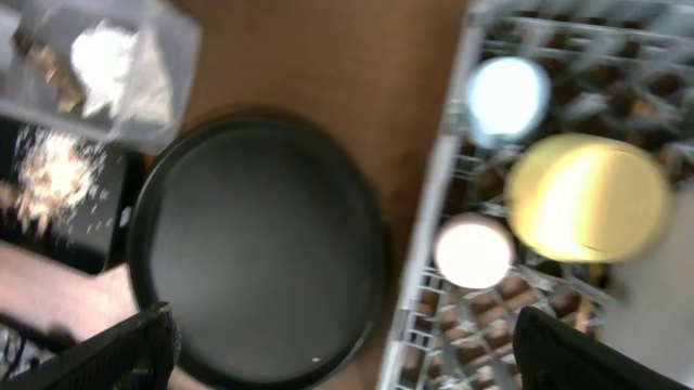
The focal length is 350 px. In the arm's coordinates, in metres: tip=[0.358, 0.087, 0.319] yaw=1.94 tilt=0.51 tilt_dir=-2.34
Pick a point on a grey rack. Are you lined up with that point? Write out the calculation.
Grey rack: pixel (611, 47)
Where the gripper would land: (408, 233)
Gap right in the picture ≈ 0.205 m
Gap up in the picture ≈ 0.196 m
Picture right, in the arm's axes = (cos(yaw), sin(yaw)) = (cos(1.94), sin(1.94)) = (-0.361, 0.933)
Picture up, in the arm's axes = (-sin(yaw), cos(yaw)) = (-0.933, -0.361)
Move = gap right × picture right + gap up × picture up = 0.205 × (-0.361, 0.933) + 0.196 × (-0.933, -0.361) = (-0.257, 0.121) m
Goal = tip + move = (0.358, 0.087) + (-0.257, 0.121) = (0.101, 0.208) m
Length of the move = √((-0.257)² + 0.121²) = 0.284 m
Lined up (within 0.02 m)? 0.284 ≥ 0.02, so no
